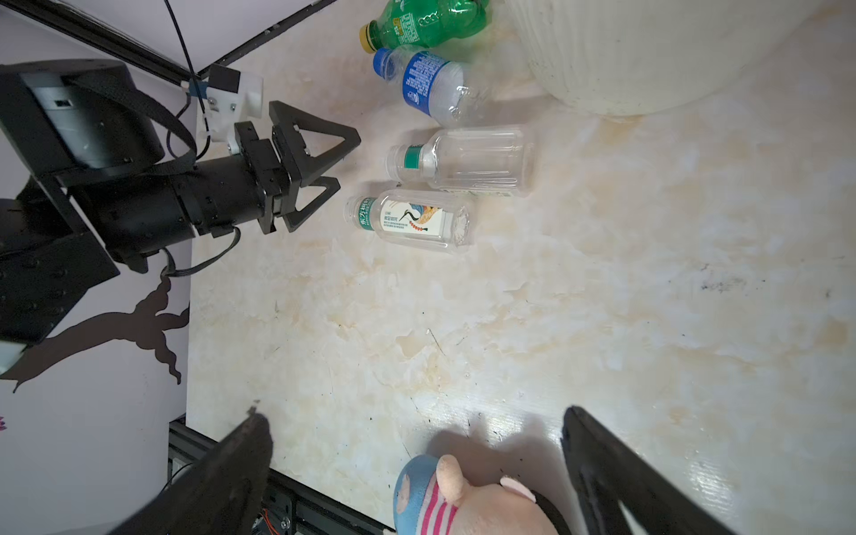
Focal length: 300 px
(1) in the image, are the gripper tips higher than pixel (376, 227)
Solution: No.
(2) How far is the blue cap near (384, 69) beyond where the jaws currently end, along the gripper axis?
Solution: Close to 35.8 cm.
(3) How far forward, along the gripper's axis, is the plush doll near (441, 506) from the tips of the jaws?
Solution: That'd be 9.1 cm.
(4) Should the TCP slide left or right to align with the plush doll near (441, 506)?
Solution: It's right for the plush doll near (441, 506).
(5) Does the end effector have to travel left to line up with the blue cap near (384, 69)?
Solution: Yes
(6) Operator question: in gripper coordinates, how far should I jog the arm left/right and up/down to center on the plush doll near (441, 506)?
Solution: Go 2.7 cm to the right and 24.0 cm down.
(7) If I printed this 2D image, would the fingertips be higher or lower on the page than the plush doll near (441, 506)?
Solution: The fingertips are higher in the 2D image.
